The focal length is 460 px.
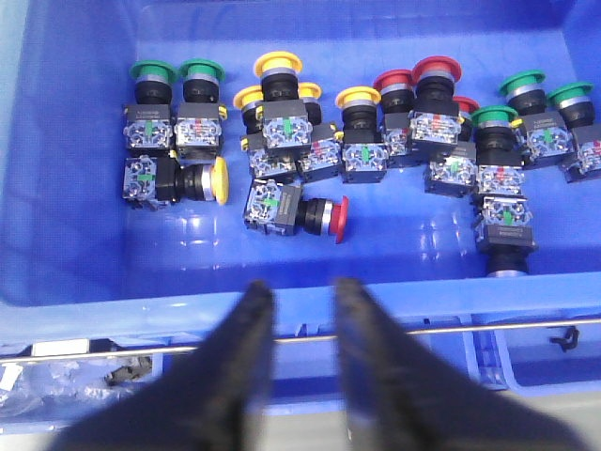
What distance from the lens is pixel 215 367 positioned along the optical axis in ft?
0.249

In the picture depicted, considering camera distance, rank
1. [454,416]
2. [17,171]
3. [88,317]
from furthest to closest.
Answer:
[17,171] → [88,317] → [454,416]

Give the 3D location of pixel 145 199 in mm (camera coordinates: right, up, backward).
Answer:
(-117, 4, -347)

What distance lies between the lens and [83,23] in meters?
0.304

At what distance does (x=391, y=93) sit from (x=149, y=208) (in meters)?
0.217

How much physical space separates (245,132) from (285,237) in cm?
9.7

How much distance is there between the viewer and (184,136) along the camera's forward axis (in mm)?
359

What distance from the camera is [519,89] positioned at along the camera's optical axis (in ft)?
1.264

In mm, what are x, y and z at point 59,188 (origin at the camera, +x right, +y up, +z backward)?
(-135, 9, -258)

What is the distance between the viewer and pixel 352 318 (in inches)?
3.85

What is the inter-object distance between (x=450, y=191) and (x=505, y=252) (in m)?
0.063

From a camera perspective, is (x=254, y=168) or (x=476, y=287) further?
(x=254, y=168)

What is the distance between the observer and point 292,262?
361 mm

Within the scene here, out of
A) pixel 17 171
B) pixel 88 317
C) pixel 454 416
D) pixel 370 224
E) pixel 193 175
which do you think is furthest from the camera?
pixel 370 224

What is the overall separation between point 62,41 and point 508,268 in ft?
1.081

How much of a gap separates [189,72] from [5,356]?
24.5 cm

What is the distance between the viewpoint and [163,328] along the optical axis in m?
0.190

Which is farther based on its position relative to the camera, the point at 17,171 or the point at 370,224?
the point at 370,224

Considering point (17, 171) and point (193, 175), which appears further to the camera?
point (193, 175)

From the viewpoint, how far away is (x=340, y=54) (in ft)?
1.393

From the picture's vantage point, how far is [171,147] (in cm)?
36.0

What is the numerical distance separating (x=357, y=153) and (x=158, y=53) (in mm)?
204

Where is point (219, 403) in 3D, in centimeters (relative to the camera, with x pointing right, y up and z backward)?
(-1.1, -2.8, -6.4)
